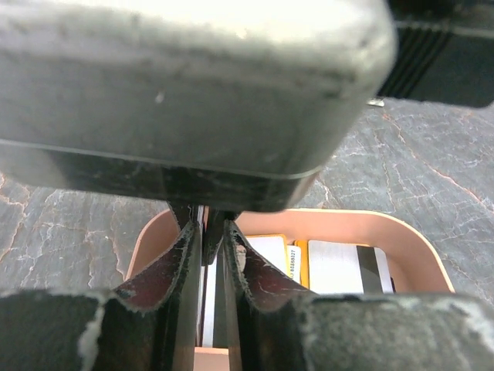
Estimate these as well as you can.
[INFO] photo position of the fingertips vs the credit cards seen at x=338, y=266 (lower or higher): higher
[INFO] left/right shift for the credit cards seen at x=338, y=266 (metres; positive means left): -0.089
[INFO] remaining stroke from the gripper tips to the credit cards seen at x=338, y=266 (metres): 0.025
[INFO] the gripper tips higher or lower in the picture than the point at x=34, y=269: higher
